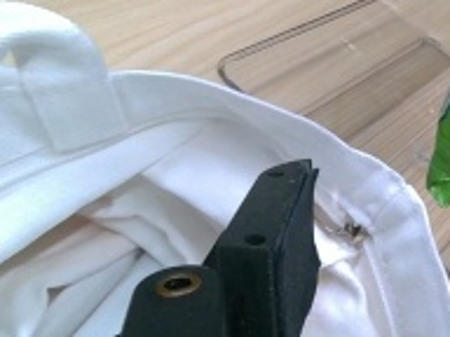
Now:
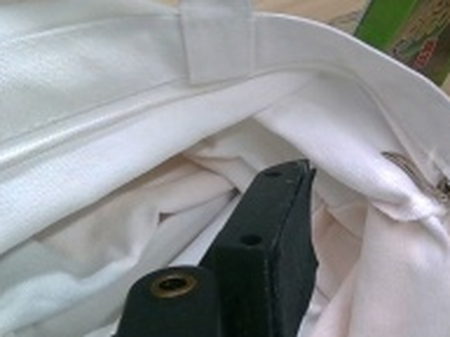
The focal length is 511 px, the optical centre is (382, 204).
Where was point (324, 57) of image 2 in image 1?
[204, 106]
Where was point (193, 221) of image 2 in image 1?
[92, 290]
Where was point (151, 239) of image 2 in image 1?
[41, 319]
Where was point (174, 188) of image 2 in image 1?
[68, 256]
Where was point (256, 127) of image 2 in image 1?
[147, 184]
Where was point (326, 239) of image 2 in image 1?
hidden
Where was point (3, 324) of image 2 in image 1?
out of view
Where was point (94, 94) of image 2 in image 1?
out of view
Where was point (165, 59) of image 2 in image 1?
[21, 130]
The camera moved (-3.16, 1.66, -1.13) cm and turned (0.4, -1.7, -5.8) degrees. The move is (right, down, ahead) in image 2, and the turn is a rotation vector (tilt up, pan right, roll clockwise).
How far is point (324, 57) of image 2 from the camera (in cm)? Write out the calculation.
Match in image 1: (204, 106)
Lens distortion: small
With the camera's turn undone = (204, 106) rotated by (-0.4, 1.7, 5.8) degrees = (232, 94)
Disparity in x = 232 - 324 = -92 px
Pixels from centre = 232 - 382 = -150 px
Depth = (focal length * move right - pixels from centre * move ahead) / disparity = (511 * (-3.16) - (-150) * (-1.13)) / (-92) = (-1614.76 - 169.5) / (-92) = -1784.26 / (-92) = 19.4 cm
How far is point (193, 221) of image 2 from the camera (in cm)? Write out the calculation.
Match in image 1: (92, 290)
Lens distortion: small
With the camera's turn undone = (92, 290) rotated by (-0.4, 1.7, 5.8) degrees = (104, 264)
Disparity in x = 104 - 193 = -89 px
Pixels from centre = 104 - 382 = -278 px
Depth = (focal length * move right - pixels from centre * move ahead) / disparity = (511 * (-3.16) - (-278) * (-1.13)) / (-89) = (-1614.76 - 314.14) / (-89) = -1928.9 / (-89) = 21.7 cm
